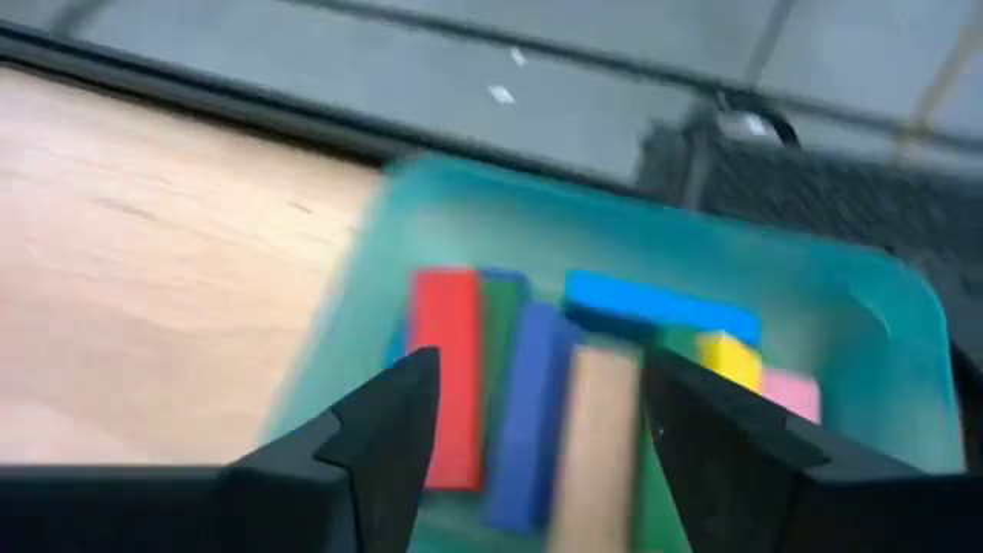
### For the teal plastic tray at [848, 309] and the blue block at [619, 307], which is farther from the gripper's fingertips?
teal plastic tray

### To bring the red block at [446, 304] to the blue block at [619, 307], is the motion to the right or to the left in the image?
right

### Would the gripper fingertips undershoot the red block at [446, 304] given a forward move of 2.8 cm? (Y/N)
Y.

